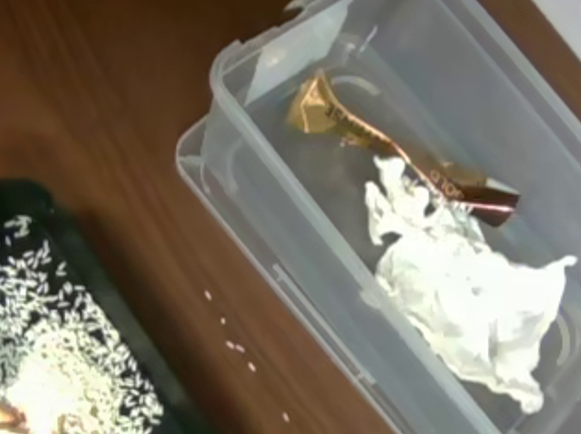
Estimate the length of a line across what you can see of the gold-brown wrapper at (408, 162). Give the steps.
True size ≈ 17.0 cm
Endpoints: (298, 92), (502, 221)
Apparent size = √((502 − 298)² + (221 − 92)²) = 241 px
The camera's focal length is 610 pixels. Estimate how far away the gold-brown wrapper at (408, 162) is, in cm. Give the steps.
Depth = focal length × true size / apparent size = 610 × 17.0 / 241 = 43.0 cm
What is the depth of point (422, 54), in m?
0.432
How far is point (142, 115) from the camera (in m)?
0.420
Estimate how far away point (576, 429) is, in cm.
40.5
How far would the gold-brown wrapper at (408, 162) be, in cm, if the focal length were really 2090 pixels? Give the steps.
Depth = focal length × true size / apparent size = 2090 × 17.0 / 241 = 147.4 cm
